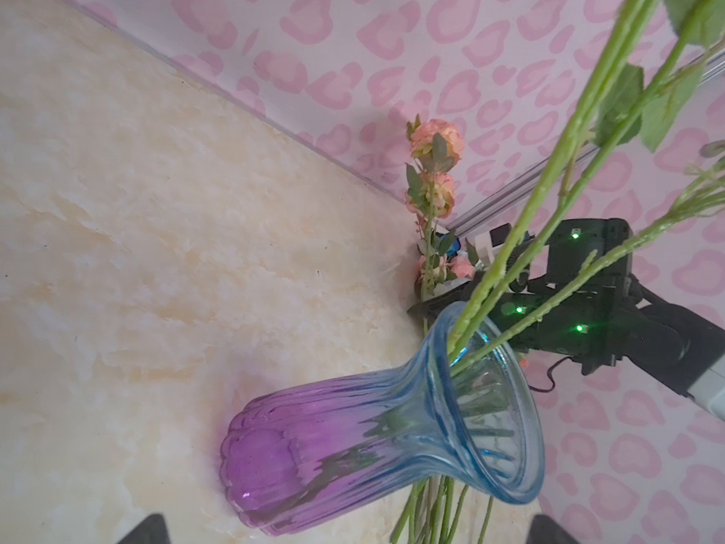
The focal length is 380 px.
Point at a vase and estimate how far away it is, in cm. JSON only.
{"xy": [330, 443], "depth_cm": 23.9}
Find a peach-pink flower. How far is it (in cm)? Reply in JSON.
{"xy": [435, 126], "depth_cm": 56.7}
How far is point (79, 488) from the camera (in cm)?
24.1
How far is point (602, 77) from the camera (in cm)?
11.1
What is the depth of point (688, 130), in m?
0.65
